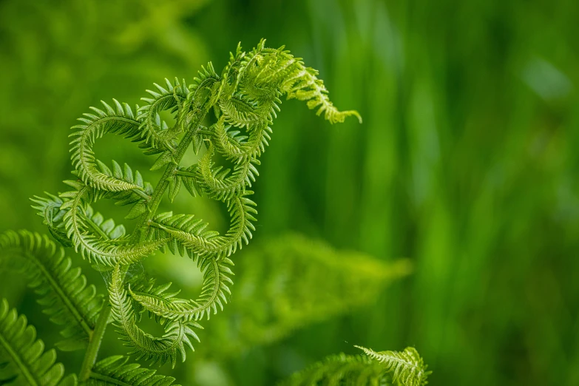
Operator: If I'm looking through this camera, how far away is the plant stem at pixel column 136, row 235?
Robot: 40.2 centimetres
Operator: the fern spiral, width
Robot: 9.0 centimetres
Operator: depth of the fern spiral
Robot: 39.6 centimetres
